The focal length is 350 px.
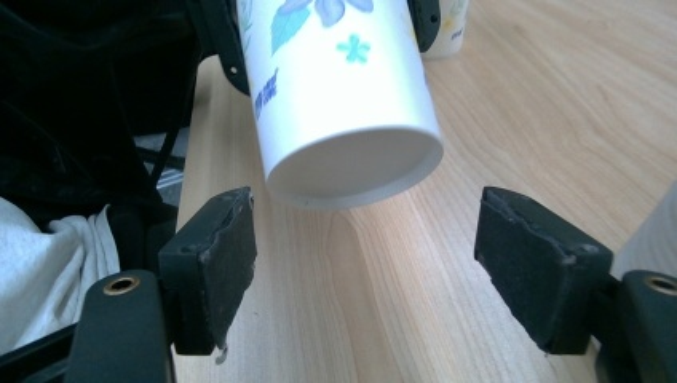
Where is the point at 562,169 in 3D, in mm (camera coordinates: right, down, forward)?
(149, -14, 228)

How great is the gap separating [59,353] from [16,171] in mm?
310

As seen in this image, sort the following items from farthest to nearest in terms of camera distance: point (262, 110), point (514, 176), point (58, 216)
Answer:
point (58, 216) > point (514, 176) > point (262, 110)

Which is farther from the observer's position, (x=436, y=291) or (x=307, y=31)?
(x=436, y=291)

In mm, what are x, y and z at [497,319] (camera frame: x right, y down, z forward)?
(83, 67, 180)

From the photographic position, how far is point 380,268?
214 millimetres

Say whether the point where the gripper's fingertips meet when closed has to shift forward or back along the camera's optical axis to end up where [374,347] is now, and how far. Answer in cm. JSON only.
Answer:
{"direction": "forward", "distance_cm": 7.3}

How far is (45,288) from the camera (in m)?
0.230

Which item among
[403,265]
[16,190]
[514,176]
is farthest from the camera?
[16,190]

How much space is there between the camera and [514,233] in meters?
0.081

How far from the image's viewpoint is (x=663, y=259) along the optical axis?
114 mm

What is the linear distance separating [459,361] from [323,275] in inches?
3.54

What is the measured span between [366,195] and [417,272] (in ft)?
0.347

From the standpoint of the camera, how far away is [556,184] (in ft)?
0.730

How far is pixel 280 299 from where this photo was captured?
0.216 m

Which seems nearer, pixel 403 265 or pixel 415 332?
pixel 415 332

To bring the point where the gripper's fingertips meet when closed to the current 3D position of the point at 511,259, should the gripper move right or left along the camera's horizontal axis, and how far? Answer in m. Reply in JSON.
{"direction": "right", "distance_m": 0.033}

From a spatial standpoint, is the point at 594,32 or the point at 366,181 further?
the point at 594,32

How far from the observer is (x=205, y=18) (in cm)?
12.0

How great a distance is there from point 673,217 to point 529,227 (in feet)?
0.237

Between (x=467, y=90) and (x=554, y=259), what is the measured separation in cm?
26.3

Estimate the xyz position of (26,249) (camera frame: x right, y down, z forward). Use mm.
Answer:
(-212, 40, 235)

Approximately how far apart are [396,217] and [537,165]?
0.102 m

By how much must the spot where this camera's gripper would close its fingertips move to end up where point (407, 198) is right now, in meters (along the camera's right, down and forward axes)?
(0.040, -0.001, 0.130)

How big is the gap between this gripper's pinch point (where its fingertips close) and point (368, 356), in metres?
0.108

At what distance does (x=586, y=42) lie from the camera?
0.305 meters

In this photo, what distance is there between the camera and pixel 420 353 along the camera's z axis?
0.178 m
